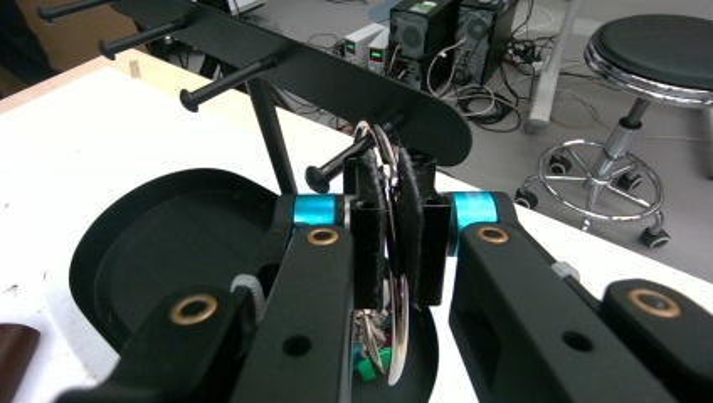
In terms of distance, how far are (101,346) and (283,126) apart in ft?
0.912

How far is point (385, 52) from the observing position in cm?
151.9

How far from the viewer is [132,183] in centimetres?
37.2

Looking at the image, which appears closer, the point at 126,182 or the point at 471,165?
the point at 126,182

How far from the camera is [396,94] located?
12.0 cm

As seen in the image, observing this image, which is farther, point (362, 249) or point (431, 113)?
point (431, 113)

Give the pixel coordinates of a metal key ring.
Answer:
(387, 277)

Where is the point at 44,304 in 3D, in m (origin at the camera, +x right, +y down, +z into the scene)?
(-0.246, 0.082, 0.286)

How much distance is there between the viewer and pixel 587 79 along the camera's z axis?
5.163ft

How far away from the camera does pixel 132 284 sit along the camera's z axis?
29.1 centimetres

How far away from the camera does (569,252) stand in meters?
0.298

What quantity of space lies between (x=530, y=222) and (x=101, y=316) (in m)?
0.353

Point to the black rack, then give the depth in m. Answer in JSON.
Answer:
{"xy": [278, 64], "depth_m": 0.152}

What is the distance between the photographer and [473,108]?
4.905 feet

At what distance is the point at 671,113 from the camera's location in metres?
1.390

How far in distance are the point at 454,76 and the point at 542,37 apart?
488mm

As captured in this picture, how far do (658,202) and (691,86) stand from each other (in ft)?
1.391

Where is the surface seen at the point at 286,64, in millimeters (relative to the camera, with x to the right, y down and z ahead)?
(-28, -55, 148)

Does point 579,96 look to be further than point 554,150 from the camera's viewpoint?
Yes
